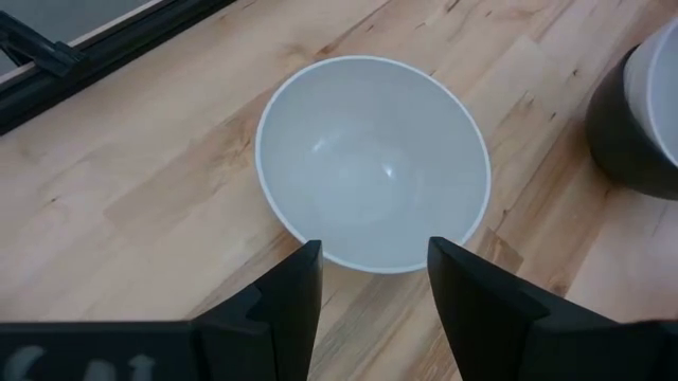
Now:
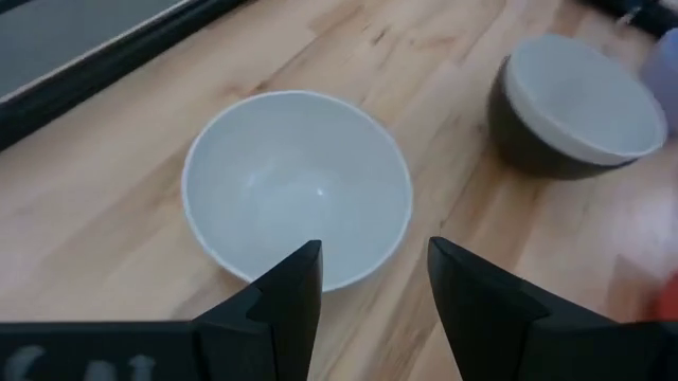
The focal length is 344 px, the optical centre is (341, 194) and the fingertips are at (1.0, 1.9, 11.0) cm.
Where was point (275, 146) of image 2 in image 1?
[344, 114]
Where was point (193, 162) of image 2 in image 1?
[267, 122]
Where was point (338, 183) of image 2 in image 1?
[406, 161]
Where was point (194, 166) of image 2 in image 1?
[267, 127]
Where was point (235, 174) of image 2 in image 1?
[304, 138]
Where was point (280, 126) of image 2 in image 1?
[352, 93]
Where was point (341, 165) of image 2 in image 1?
[412, 142]
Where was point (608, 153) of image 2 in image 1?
out of view
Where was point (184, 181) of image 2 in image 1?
[258, 141]
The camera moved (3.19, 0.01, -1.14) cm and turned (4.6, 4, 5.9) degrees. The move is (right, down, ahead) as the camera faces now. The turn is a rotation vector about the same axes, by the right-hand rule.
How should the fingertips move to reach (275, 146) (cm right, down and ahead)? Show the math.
Same point in image 1: (344, 114)
Lens distortion: small
Corrected for the turn = (344, 114) rotated by (-4.6, -4, -5.9) degrees = (313, 144)
Parallax in x = 313 − 275 = 38 px
Pixels from centre = 313 − 341 = -28 px
Depth = (focal length × move right − pixels from centre × move ahead) / parallax = (344 × 3.19 − (-28) × (-1.14)) / 38 = (1097.36 − 31.92) / 38 = 1065.44 / 38 = 28.0 cm
Right of the camera = (x − centre x) × depth / focal length = (275 − 341) × 28.0 / 344 = -5.4 cm
Down from the camera = (y − centre y) × depth / focal length = (146 − 194) × 28.0 / 344 = -3.9 cm
Offset = (right, down, depth) − fingertips = (-5.4, -3.9, 28.0) − (1.0, 1.9, 11.0) = (-6.4, -5.8, 17.0) cm
Would closing now pinch that exact spot? no
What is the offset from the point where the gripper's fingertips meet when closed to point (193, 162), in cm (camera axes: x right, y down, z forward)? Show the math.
Same point in image 1: (267, 122)
Lens distortion: small
Corrected for the turn = (267, 122) rotated by (-4.6, -4, -5.9) degrees = (237, 159)
Parallax in x = 237 − 193 = 44 px
Pixels from centre = 237 − 341 = -104 px
Depth = (focal length × move right − pixels from centre × move ahead) / parallax = (344 × 3.19 − (-104) × (-1.14)) / 44 = (1097.36 − 118.56) / 44 = 978.8 / 44 = 22.2 cm
Right of the camera = (x − centre x) × depth / focal length = (193 − 341) × 22.2 / 344 = -9.6 cm
Down from the camera = (y − centre y) × depth / focal length = (162 − 194) × 22.2 / 344 = -2.1 cm
Offset = (right, down, depth) − fingertips = (-9.6, -2.1, 22.2) − (1.0, 1.9, 11.0) = (-10.6, -4.0, 11.2) cm
Would closing now pinch that exact spot? no
